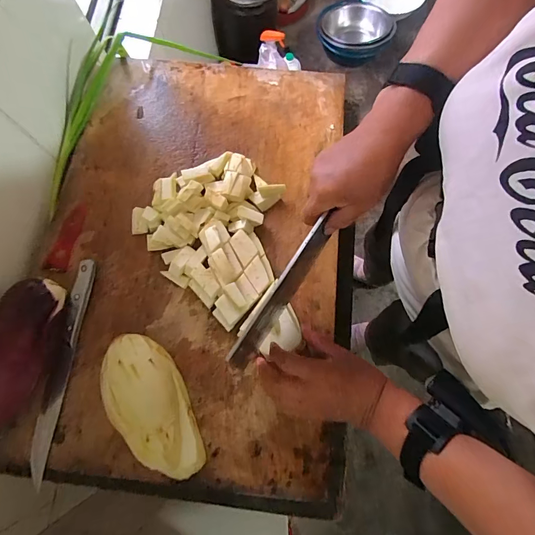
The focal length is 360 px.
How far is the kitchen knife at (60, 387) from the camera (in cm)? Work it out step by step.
Edges: (90, 258), (32, 481)
True size across the view ~ 27.3 cm
Size in the image = sqrt((90 - 32)**2 + (481 - 258)**2) = 230 px
Distance = focal length * true size / size in the image = 360 * 27.3 / 230 = 42.7 cm
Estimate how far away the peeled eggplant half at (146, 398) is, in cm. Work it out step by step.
Edges: (126, 334), (172, 479)
True size across the view ~ 17.0 cm
Size in the image = sqrt((172 - 126)**2 + (479 - 334)**2) = 152 px
Distance = focal length * true size / size in the image = 360 * 17.0 / 152 = 40.3 cm
